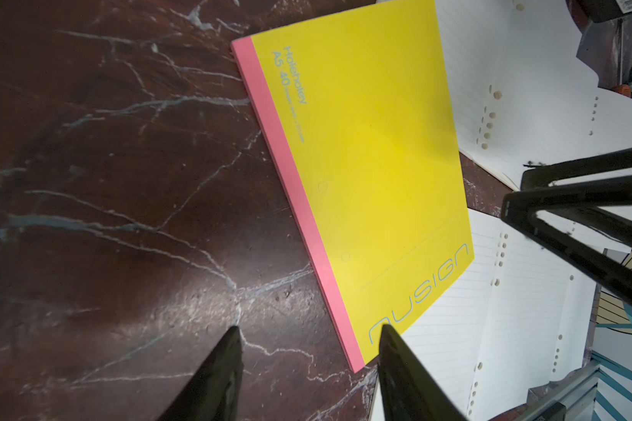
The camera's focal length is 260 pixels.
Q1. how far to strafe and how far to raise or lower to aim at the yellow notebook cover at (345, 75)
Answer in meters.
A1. right 0.02 m, up 0.07 m

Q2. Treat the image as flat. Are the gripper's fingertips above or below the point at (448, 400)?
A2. above

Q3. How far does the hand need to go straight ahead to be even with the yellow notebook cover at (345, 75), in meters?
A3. 0.11 m

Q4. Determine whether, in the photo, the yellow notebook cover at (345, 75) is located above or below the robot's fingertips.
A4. above

